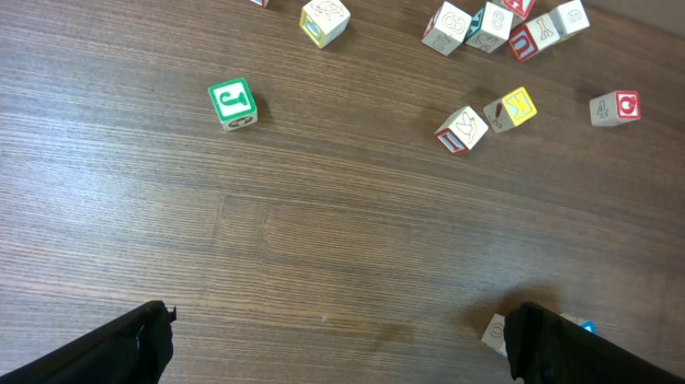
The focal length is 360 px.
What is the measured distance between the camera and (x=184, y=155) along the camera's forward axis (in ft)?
0.974

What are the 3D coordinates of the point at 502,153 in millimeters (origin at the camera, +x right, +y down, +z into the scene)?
(163, -39, 360)

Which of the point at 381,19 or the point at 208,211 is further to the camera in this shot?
the point at 381,19

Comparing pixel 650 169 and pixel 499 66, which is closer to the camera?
pixel 499 66

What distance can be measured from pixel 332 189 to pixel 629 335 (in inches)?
14.12

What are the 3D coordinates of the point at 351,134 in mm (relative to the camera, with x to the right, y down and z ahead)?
(8, -53, 329)

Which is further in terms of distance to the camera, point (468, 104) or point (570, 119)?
point (570, 119)

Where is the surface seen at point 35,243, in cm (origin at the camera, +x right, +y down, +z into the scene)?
(-23.3, 3.9, 26.9)

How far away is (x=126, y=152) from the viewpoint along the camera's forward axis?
28.8cm

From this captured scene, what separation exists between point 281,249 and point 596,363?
0.862 feet

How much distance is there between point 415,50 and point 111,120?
27.9cm

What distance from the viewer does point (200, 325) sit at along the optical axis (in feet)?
0.946

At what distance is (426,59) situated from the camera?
1.153 feet

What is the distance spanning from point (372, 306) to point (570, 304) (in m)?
0.215

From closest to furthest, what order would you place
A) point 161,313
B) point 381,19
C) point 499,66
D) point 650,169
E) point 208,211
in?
point 161,313 → point 208,211 → point 381,19 → point 499,66 → point 650,169

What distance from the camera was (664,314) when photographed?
1.270 feet

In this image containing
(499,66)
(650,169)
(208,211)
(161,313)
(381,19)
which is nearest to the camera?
(161,313)

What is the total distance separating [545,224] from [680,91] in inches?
10.04

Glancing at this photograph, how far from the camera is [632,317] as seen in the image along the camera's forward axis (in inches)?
14.86

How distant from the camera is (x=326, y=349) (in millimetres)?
308

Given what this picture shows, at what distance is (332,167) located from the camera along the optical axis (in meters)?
0.322

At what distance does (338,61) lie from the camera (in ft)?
1.089

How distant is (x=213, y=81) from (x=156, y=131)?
0.064 m
